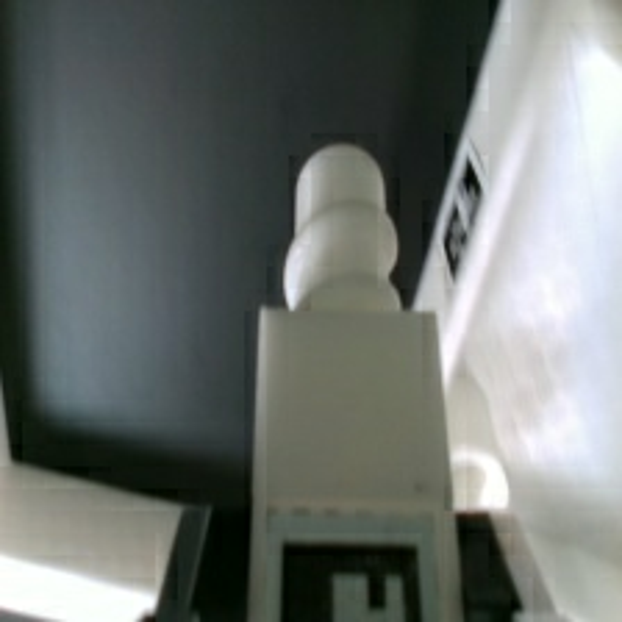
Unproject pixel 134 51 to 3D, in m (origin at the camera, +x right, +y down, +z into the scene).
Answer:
(-0.063, -0.050, 0.153)

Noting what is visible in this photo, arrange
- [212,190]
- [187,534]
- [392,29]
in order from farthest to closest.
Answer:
[212,190], [392,29], [187,534]

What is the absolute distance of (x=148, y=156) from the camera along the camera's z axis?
16.4 cm

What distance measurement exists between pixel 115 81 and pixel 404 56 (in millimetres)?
101

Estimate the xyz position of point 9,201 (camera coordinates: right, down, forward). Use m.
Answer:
(-0.119, -0.023, 0.171)

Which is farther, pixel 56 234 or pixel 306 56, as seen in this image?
pixel 56 234

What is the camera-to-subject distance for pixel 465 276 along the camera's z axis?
0.467 feet

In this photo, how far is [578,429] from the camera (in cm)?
18.6

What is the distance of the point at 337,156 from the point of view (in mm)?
93

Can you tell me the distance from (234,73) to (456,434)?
10.8 cm

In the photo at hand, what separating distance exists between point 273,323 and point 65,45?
121 millimetres

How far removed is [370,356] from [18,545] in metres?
0.186

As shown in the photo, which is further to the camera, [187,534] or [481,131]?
[481,131]

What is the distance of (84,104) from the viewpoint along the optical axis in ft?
0.522

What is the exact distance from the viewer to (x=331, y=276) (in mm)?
85

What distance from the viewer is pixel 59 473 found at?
0.690 ft

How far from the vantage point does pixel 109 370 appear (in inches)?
7.59

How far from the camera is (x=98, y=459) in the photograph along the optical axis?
8.15 inches

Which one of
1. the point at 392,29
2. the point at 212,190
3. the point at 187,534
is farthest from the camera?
the point at 212,190

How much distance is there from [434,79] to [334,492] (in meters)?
0.107

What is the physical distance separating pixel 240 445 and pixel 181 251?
0.059m

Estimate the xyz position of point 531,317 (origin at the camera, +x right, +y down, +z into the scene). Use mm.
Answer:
(84, 3, 172)

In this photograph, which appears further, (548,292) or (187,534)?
(548,292)
